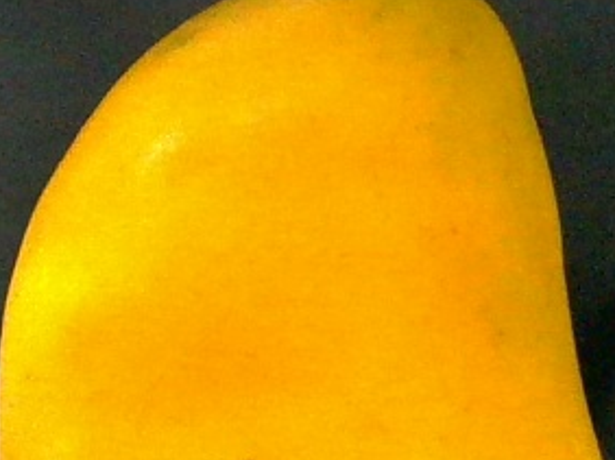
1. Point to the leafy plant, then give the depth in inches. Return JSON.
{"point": null, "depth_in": null}
